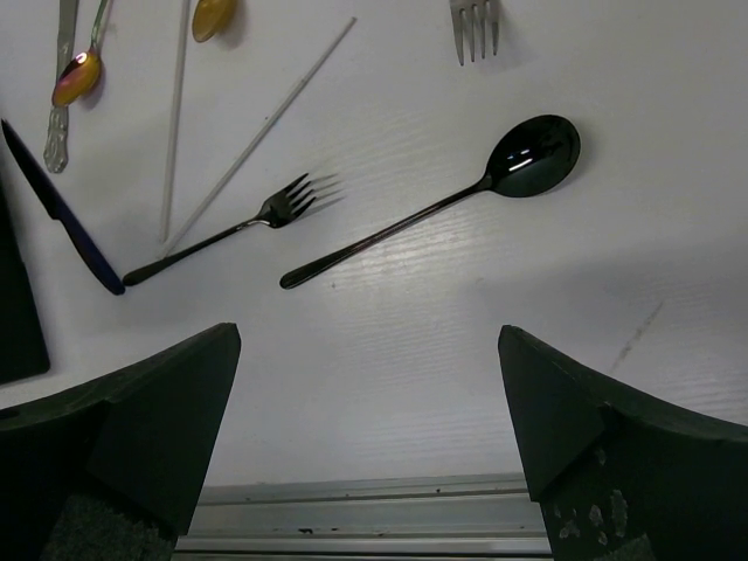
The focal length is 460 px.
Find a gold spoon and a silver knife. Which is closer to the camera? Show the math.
Gold spoon: pixel (216, 18), depth ~ 31.0 cm
Silver knife: pixel (55, 151), depth ~ 40.3 cm
Comparison: 31.0 < 40.3
Answer: gold spoon
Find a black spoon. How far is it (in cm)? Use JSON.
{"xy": [535, 154], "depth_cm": 23.6}
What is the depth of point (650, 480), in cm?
6.5
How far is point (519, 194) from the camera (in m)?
0.251
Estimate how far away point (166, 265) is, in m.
0.365
